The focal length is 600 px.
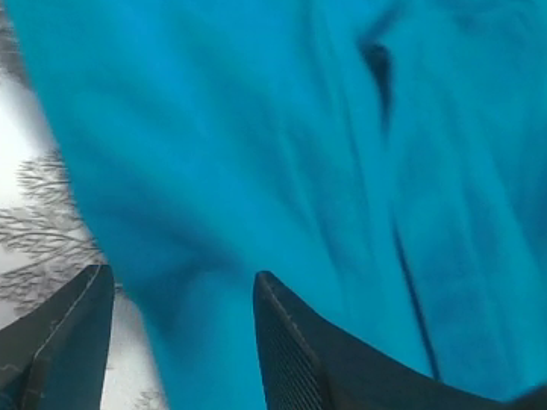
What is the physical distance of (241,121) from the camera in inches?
6.51

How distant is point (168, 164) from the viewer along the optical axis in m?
0.154

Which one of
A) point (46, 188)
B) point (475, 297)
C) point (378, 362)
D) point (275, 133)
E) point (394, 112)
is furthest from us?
point (475, 297)

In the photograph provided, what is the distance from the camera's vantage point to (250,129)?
0.167 m

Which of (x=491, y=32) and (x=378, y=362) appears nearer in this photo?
(x=378, y=362)

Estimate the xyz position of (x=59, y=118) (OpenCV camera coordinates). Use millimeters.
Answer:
(-53, -21, 142)

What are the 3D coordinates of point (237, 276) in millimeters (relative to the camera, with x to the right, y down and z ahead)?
(-11, 20, 170)

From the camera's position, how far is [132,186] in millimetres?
151

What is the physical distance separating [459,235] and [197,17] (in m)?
0.115

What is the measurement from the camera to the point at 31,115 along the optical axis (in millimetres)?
143

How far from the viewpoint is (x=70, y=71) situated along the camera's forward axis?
0.140 meters

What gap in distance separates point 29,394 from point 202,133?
0.323ft

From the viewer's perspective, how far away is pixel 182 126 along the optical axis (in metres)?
0.155

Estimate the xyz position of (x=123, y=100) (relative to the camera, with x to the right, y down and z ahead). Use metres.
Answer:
(-0.038, -0.026, 0.147)

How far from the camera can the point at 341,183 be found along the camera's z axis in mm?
181

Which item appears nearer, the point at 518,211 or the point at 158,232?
the point at 158,232

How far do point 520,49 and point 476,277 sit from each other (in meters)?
0.080

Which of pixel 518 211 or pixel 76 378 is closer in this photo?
pixel 76 378

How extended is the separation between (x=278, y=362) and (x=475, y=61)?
0.471ft

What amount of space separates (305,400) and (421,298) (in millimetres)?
135

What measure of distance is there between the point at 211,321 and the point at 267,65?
0.243 feet

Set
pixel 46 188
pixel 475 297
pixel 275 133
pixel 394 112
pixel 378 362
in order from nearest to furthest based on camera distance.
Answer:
pixel 378 362, pixel 46 188, pixel 275 133, pixel 394 112, pixel 475 297

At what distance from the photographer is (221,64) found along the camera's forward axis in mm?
160
